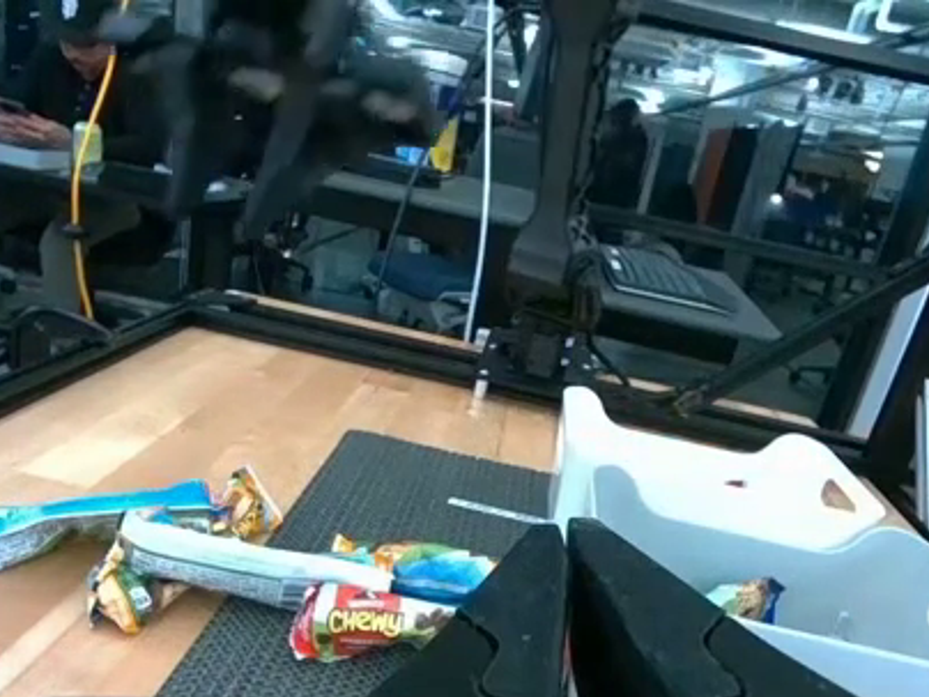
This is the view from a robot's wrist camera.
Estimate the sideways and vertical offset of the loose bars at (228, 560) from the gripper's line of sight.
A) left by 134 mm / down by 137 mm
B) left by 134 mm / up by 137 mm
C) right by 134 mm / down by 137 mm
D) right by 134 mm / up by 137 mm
A
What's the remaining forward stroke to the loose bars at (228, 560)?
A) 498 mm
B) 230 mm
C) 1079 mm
B
